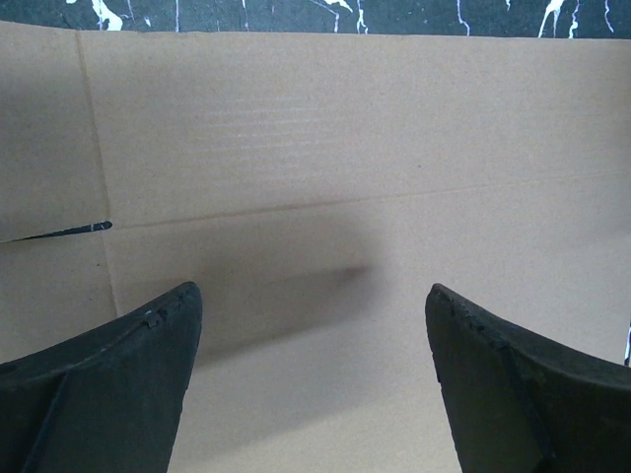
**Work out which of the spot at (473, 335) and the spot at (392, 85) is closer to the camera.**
the spot at (473, 335)

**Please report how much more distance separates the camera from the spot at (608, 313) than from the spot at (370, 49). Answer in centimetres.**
around 8 cm

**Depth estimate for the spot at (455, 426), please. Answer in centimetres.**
around 12 cm

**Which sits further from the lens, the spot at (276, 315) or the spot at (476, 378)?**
the spot at (276, 315)

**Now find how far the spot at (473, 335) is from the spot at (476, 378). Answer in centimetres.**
around 1 cm

